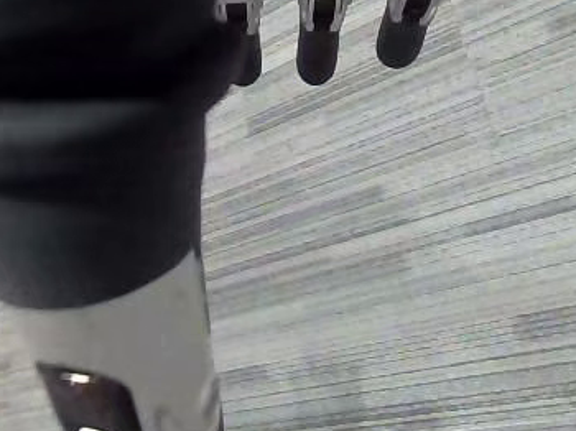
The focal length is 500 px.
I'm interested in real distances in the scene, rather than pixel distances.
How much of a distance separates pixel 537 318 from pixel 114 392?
0.622 meters

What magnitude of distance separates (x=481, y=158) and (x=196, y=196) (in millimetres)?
659

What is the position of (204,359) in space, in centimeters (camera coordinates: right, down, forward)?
(-1.4, 2.4, 8.2)

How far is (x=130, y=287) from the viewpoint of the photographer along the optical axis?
6.2cm

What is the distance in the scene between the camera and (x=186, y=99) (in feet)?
0.172

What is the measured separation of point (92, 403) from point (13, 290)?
2.3cm

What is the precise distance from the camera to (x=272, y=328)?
2.426 ft

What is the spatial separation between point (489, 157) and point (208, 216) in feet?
1.457

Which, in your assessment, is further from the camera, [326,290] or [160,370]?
[326,290]

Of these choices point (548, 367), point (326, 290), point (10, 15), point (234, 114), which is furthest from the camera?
point (234, 114)

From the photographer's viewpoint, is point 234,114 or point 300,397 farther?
point 234,114

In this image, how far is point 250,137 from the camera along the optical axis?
836 mm

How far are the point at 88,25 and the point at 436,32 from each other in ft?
2.525

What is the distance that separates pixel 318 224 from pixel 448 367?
0.255 metres

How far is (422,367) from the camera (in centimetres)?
64.1

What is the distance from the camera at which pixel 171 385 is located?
0.252ft

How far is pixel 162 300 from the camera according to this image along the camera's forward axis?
0.067 m

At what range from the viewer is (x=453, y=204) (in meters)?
0.665

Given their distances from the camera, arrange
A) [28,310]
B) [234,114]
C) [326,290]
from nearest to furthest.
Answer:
[28,310], [326,290], [234,114]

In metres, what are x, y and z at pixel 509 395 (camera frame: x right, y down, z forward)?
(0.252, 0.206, 0.597)

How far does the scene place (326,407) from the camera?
681 mm

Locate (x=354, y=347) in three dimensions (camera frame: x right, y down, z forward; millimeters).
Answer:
(88, 177, 681)

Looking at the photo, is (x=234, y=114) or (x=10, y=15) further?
(x=234, y=114)
